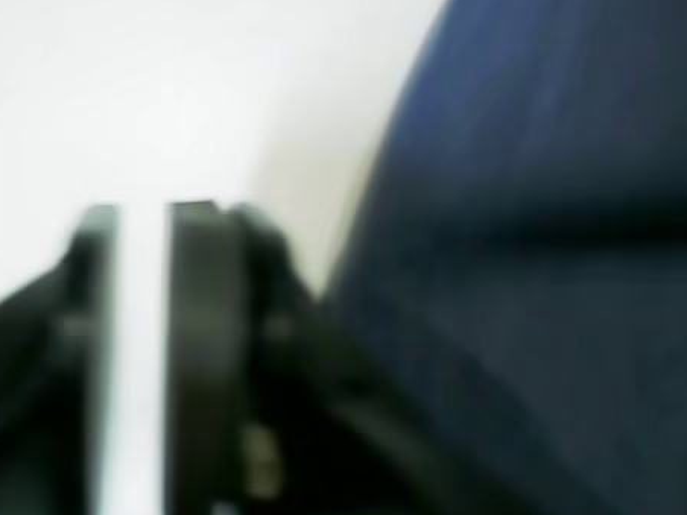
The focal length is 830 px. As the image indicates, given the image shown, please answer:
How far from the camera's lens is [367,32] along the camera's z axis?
0.155 meters

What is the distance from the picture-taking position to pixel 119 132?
16.0 cm

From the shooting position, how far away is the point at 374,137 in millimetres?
150

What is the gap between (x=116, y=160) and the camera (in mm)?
159

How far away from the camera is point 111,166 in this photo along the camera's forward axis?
0.159 metres

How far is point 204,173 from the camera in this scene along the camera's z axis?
15.6cm

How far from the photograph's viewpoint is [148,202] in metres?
0.157
